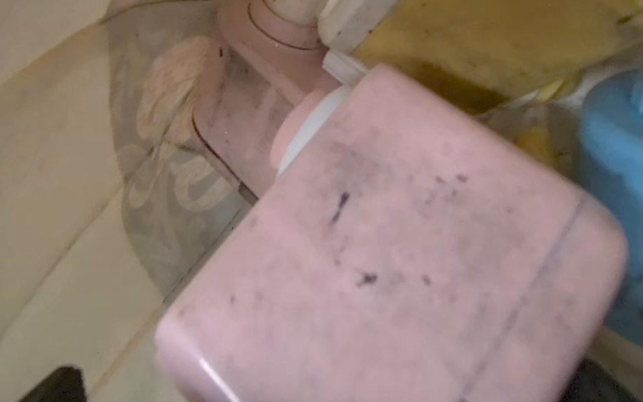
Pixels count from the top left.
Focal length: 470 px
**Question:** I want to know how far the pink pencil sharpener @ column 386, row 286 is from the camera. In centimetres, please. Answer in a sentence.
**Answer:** The pink pencil sharpener @ column 386, row 286 appears at a camera distance of 8.7cm.

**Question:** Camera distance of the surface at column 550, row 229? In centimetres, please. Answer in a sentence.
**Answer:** The camera sees the surface at column 550, row 229 at a depth of 8.8cm.

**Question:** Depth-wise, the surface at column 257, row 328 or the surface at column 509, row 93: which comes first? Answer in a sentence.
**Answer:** In the depth comparison of the surface at column 257, row 328 and the surface at column 509, row 93, the closer one is the surface at column 257, row 328.

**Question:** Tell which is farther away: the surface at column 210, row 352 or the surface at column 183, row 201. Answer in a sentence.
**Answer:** Of the pair the surface at column 210, row 352 and the surface at column 183, row 201, the one farther out is the surface at column 183, row 201.

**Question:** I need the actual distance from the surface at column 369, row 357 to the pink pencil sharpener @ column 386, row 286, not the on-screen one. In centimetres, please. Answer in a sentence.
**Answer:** Measured in 3D, the distance from the surface at column 369, row 357 to the pink pencil sharpener @ column 386, row 286 is 1.1cm.

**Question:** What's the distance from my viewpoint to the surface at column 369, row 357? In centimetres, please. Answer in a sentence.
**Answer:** The surface at column 369, row 357 lies at roughly 8.5cm from the camera.

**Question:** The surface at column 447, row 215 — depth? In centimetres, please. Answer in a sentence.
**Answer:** The camera is separated from the surface at column 447, row 215 by 8.9cm.

